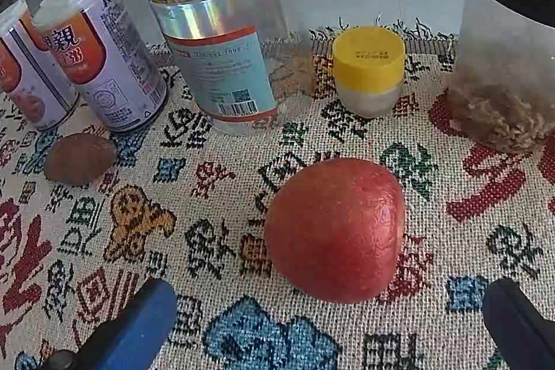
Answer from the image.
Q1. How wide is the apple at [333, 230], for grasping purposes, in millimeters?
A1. Approximately 57mm

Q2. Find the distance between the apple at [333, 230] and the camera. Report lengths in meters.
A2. Approximately 0.134m

